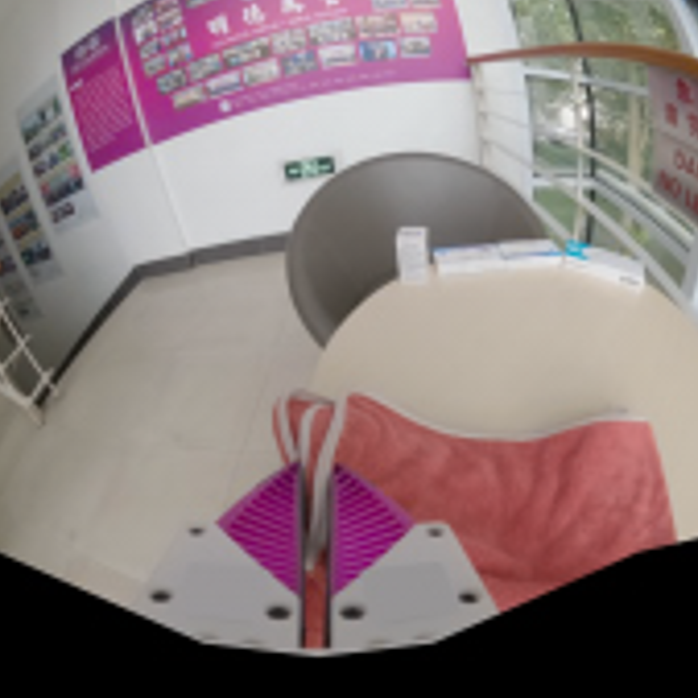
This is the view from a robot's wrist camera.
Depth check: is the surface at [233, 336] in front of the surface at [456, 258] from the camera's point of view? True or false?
false
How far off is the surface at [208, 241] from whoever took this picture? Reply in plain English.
The surface at [208, 241] has a depth from the camera of 255 cm.
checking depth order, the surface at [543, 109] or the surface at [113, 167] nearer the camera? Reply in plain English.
Of the surface at [543, 109] and the surface at [113, 167], the one in front from the camera's view is the surface at [543, 109].
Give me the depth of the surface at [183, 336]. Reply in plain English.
The estimated depth of the surface at [183, 336] from the camera is 194 cm.
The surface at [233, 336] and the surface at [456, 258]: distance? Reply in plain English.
Straight-line distance, the surface at [233, 336] to the surface at [456, 258]: 154 cm.
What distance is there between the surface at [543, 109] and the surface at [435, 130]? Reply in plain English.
The surface at [543, 109] and the surface at [435, 130] are 86 cm apart.
